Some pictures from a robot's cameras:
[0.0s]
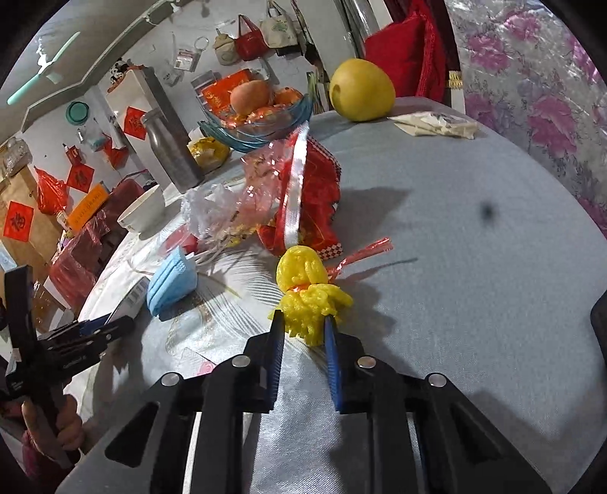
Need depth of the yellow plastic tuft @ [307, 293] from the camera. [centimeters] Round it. The z-distance from the camera to the yellow plastic tuft @ [307, 293] is 12 centimetres.
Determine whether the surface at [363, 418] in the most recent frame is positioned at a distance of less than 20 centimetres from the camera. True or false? true
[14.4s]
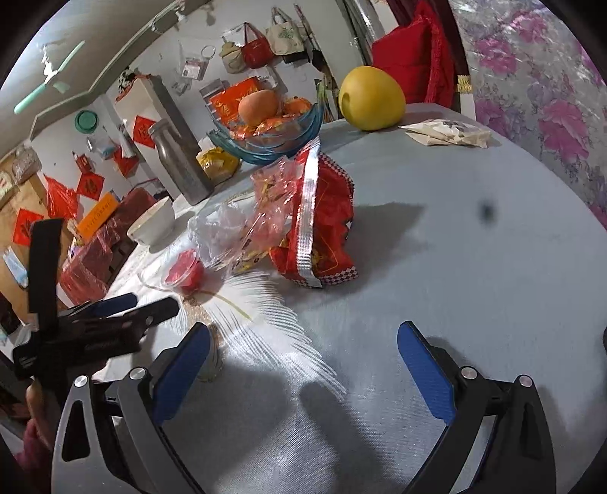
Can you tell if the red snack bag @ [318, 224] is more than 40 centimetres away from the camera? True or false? false
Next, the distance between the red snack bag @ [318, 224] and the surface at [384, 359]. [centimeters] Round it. Measured in 3D, the distance from the red snack bag @ [318, 224] to the surface at [384, 359] is 10 centimetres.
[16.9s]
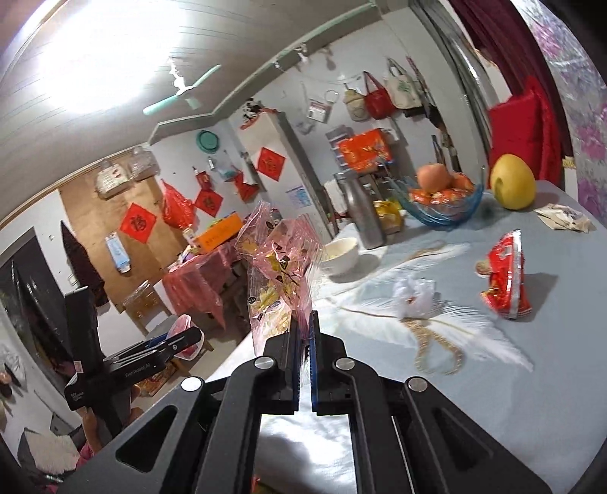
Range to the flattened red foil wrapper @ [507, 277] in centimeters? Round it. The flattened red foil wrapper @ [507, 277] is at a depth of 21 centimetres.
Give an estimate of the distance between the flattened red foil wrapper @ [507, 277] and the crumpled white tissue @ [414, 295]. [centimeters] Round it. The crumpled white tissue @ [414, 295] lies at a distance from the flattened red foil wrapper @ [507, 277] of about 14 centimetres.
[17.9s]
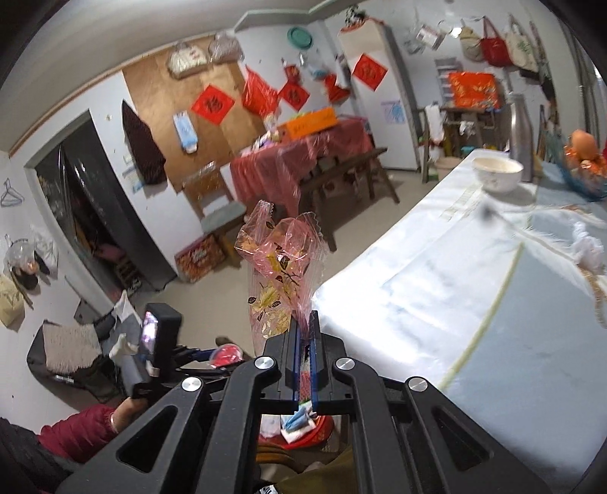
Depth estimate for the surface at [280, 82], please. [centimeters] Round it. The image puts the surface at [280, 82] at a depth of 206 centimetres.
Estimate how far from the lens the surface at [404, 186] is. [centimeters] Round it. Looking through the camera, the surface at [404, 186] is about 214 centimetres away.
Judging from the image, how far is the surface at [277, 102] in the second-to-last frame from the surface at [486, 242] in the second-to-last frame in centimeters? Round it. The estimated distance from the surface at [486, 242] in the second-to-last frame to the surface at [277, 102] in the second-to-last frame is 285 centimetres.
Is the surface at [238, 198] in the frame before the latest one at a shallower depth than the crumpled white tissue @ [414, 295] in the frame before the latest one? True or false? false
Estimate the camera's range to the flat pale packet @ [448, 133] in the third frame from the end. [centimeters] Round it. The camera's distance to the flat pale packet @ [448, 133] in the third frame from the end comes out to 25 centimetres.
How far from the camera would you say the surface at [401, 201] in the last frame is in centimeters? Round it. From where the picture was taken, the surface at [401, 201] in the last frame is about 191 centimetres away.
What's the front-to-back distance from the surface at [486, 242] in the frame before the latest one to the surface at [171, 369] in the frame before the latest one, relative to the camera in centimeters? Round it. The distance from the camera to the surface at [171, 369] in the frame before the latest one exceeds that to the surface at [486, 242] in the frame before the latest one by 143 centimetres.
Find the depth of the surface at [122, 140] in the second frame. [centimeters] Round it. The scene depth at the surface at [122, 140] in the second frame is 187 centimetres.
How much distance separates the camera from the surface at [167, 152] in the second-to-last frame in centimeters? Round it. The estimated depth of the surface at [167, 152] in the second-to-last frame from the camera is 225 centimetres.
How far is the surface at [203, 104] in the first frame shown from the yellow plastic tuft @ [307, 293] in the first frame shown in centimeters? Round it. A string stretched from the surface at [203, 104] in the first frame shown to the yellow plastic tuft @ [307, 293] in the first frame shown would measure 250 centimetres.
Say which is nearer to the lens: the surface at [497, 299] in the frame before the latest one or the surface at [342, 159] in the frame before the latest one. Looking at the surface at [497, 299] in the frame before the latest one and the surface at [342, 159] in the frame before the latest one, the camera sits closer to the surface at [497, 299] in the frame before the latest one.
